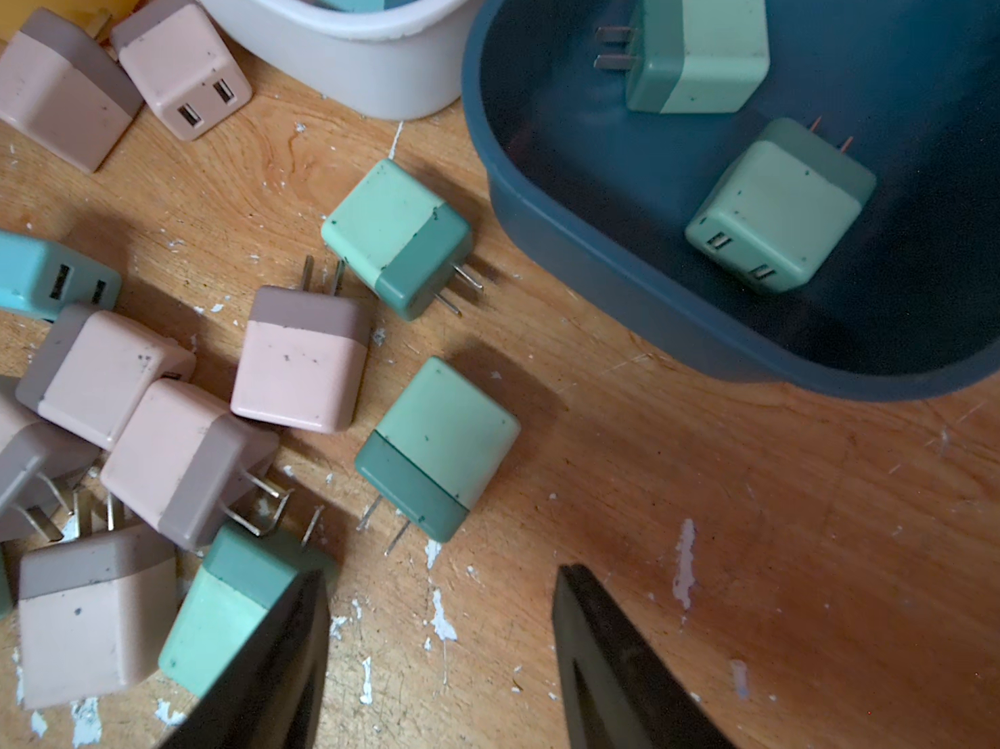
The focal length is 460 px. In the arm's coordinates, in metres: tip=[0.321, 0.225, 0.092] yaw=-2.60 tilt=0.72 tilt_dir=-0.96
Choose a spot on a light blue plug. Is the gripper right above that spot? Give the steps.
Light blue plug: at (10, 271)
Spot straight below the gripper: (453, 544)
Gap right in the picture ≈ -0.156 m
Gap up in the picture ≈ 0.084 m
Picture right, in the arm's axes = (cos(yaw), sin(yaw)) = (cos(-2.60), sin(-2.60)) = (-0.857, -0.516)
Picture up, in the arm's axes = (-sin(yaw), cos(yaw)) = (0.516, -0.857)
Move = gap right · picture right + gap up · picture up = -0.156 · (-0.857, -0.516) + 0.084 · (0.516, -0.857) = (0.177, 0.009) m
New position = tip + move = (0.321, 0.225) + (0.177, 0.009) = (0.498, 0.234) m
Length of the move = √(0.177² + 0.009²) = 0.177 m
Lined up (within 0.02 m)? 0.177 ≥ 0.02, so no
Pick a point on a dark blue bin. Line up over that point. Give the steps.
Dark blue bin: at (939, 40)
Spot straight below the gripper: (453, 544)
Gap right in the picture ≈ 0.208 m
Gap up in the picture ≈ 0.189 m
Picture right, in the arm's axes = (cos(yaw), sin(yaw)) = (cos(-2.60), sin(-2.60)) = (-0.857, -0.516)
Picture up, in the arm's axes = (-sin(yaw), cos(yaw)) = (0.516, -0.857)
Move = gap right · picture right + gap up · picture up = 0.208 · (-0.857, -0.516) + 0.189 · (0.516, -0.857) = (-0.081, -0.269) m
New position = tip + move = (0.321, 0.225) + (-0.081, -0.269) = (0.240, -0.044) m
Length of the move = √((-0.081)² + (-0.269)²) = 0.281 m
Lined up to begin with (within 0.02 m)? 0.281 ≥ 0.02, so no
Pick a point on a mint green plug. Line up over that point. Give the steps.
Mint green plug: at (786, 201)
Spot straight below the gripper: (453, 544)
Gap right in the picture ≈ 0.116 m
Gap up in the picture ≈ 0.107 m
Picture right, in the arm's axes = (cos(yaw), sin(yaw)) = (cos(-2.60), sin(-2.60)) = (-0.857, -0.516)
Picture up, in the arm's axes = (-sin(yaw), cos(yaw)) = (0.516, -0.857)
Move = gap right · picture right + gap up · picture up = 0.116 · (-0.857, -0.516) + 0.107 · (0.516, -0.857) = (-0.044, -0.152) m
New position = tip + move = (0.321, 0.225) + (-0.044, -0.152) = (0.277, 0.073) m
Length of the move = √((-0.044)² + (-0.152)²) = 0.158 m
Lined up to begin with (within 0.02 m)? 0.158 ≥ 0.02, so no
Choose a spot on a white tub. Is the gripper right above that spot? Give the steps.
White tub: at (380, 60)
Spot straight below the gripper: (453, 544)
Gap right in the picture ≈ -0.025 m
Gap up in the picture ≈ 0.151 m
Picture right, in the arm's axes = (cos(yaw), sin(yaw)) = (cos(-2.60), sin(-2.60)) = (-0.857, -0.516)
Picture up, in the arm's axes = (-sin(yaw), cos(yaw)) = (0.516, -0.857)
Move = gap right · picture right + gap up · picture up = -0.025 · (-0.857, -0.516) + 0.151 · (0.516, -0.857) = (0.099, -0.117) m
New position = tip + move = (0.321, 0.225) + (0.099, -0.117) = (0.420, 0.108) m
Length of the move = √(0.099² + (-0.117)²) = 0.153 m
Lined up (within 0.02 m)? 0.153 ≥ 0.02, so no
